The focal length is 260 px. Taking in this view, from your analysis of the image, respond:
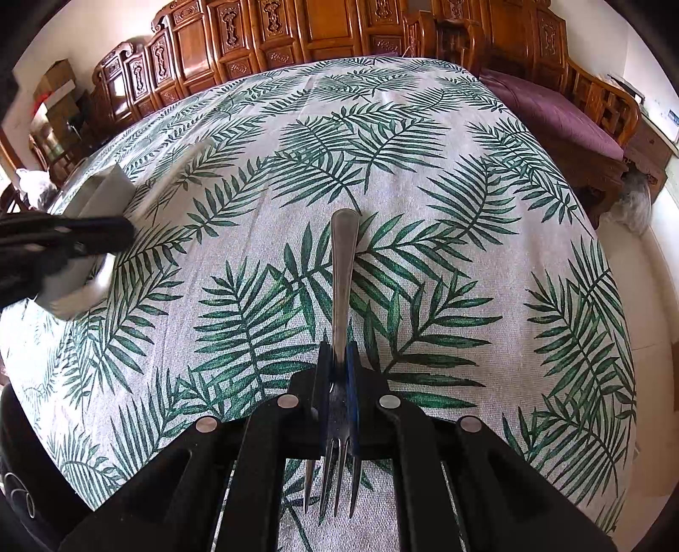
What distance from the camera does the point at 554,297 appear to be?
0.125 meters

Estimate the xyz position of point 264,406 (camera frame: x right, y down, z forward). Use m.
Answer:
(-0.023, 0.038, 0.075)

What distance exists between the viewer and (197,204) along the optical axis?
0.692 feet

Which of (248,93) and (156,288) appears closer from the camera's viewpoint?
(156,288)

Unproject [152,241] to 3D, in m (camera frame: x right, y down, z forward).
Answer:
(-0.174, -0.042, 0.198)

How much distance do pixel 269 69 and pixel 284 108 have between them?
3.271 ft

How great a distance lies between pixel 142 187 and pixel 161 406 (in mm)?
291

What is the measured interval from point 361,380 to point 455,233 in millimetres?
116

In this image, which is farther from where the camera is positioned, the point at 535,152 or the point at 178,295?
the point at 535,152

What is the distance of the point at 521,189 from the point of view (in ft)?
0.560

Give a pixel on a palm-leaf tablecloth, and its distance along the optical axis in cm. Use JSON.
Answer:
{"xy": [446, 212], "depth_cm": 16.5}

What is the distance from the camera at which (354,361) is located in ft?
0.341

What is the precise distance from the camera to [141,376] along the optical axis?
0.135 m

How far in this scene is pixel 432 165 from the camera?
194mm

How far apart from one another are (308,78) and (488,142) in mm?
347

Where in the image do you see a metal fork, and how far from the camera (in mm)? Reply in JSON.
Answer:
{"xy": [343, 271], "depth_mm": 147}

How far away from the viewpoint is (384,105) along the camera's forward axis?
265mm

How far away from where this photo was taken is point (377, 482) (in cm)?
9.6

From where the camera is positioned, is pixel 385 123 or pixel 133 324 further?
pixel 385 123

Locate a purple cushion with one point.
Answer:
[559, 114]
